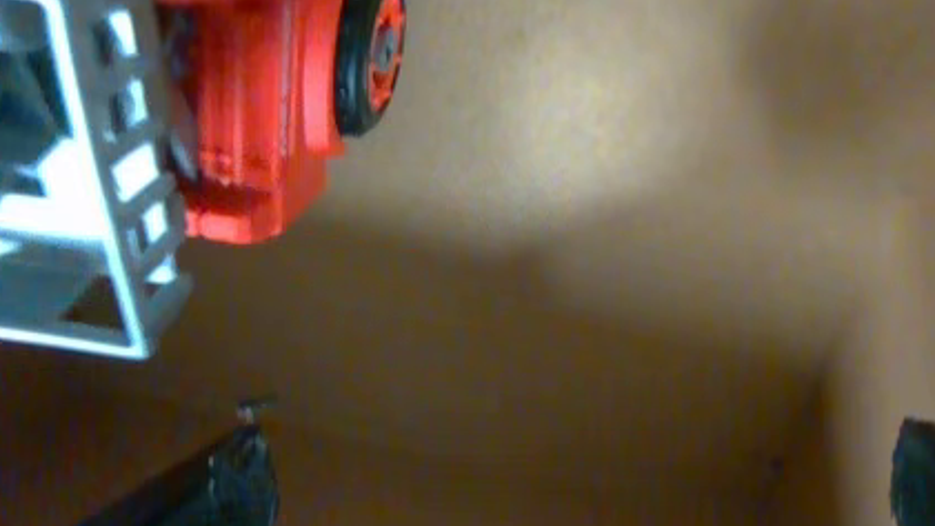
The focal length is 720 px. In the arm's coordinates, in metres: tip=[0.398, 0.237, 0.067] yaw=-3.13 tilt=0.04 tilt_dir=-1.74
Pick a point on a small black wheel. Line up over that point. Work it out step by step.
Small black wheel: at (376, 7)
Spot straight below the gripper: (563, 231)
Error right in the picture ≈ -0.031 m
Error up in the picture ≈ 0.053 m
Picture right, in the arm's axes = (cos(yaw), sin(yaw)) = (cos(-3.13), sin(-3.13)) = (-1.000, -0.012)
Picture up, in the arm's axes = (-sin(yaw), cos(yaw)) = (0.012, -1.000)
Move = error right * picture right + error up * picture up = -0.031 * (-1.000, -0.012) + 0.053 * (0.012, -1.000) = (0.032, -0.053) m
New position = tip + move = (0.398, 0.237) + (0.032, -0.053) = (0.430, 0.184) m
Distance to move = sqrt(0.032^2 + (-0.053)^2) = 0.062 m
Lined up to begin with (within 0.02 m)? 0.062 >= 0.02, so no
